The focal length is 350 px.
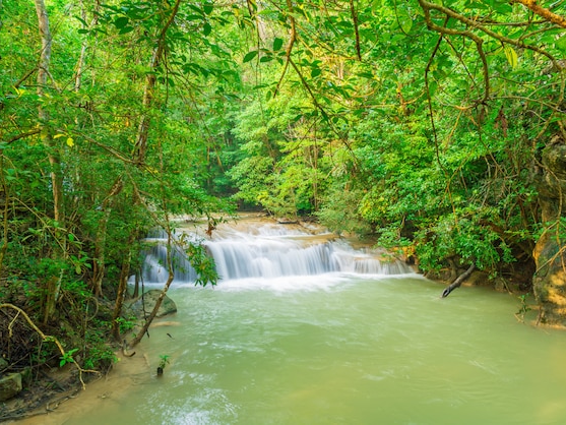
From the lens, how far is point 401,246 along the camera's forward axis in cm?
799

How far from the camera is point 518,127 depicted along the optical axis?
5.30 m

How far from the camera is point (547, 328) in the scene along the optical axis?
585 cm

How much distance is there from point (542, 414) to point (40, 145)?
5653 mm

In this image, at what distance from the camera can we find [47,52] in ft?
12.6

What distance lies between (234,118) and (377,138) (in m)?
12.3

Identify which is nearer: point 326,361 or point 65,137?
point 65,137

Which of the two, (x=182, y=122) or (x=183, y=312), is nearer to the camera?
(x=182, y=122)

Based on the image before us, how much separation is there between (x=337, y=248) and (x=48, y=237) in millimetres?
9764

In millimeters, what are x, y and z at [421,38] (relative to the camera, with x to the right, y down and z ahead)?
(931, -1172, 2306)

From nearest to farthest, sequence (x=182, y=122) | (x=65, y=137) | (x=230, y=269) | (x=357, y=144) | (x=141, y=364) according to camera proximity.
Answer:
(x=65, y=137) → (x=182, y=122) → (x=141, y=364) → (x=357, y=144) → (x=230, y=269)

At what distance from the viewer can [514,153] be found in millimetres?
5575

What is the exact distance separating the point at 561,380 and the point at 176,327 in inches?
231

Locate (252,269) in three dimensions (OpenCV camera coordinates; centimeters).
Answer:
(-97, 184, 1111)

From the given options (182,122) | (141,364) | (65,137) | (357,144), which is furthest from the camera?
(357,144)

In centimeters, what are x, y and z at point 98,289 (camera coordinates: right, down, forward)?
(-273, 114, 517)

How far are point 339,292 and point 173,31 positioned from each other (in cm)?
793

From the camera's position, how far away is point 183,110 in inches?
148

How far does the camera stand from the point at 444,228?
258 inches

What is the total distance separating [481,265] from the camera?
22.1 feet

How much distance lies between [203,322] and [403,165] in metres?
5.64

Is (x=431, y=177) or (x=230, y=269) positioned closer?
(x=431, y=177)

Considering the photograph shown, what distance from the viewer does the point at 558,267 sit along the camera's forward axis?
567 cm
